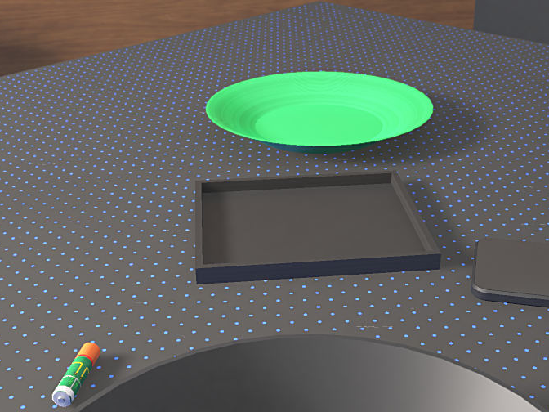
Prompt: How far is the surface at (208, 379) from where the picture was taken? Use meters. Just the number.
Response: 0.410

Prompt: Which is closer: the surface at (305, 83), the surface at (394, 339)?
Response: surface at (394, 339)

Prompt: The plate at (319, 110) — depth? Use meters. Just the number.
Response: 0.847

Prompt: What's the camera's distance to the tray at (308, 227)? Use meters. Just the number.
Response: 0.619

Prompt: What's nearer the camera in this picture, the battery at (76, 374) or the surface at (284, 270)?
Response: battery at (76, 374)

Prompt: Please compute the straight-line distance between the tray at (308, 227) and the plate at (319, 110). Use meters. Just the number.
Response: 0.254

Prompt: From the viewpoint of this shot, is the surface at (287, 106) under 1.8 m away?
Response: yes

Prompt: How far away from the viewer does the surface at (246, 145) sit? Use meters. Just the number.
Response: 0.776

